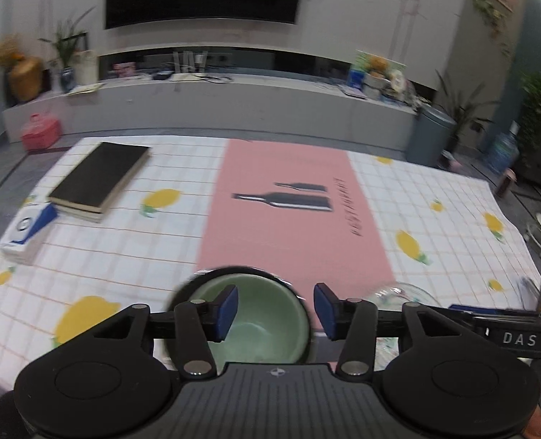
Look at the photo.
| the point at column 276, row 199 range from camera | 0.5 meters |
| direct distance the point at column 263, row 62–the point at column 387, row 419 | 1.9 meters |
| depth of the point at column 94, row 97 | 1.3 meters |
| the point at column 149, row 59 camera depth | 1.4 meters |
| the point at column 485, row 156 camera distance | 1.9 meters |
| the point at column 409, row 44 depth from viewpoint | 1.4 meters |
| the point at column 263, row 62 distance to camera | 1.5 meters |
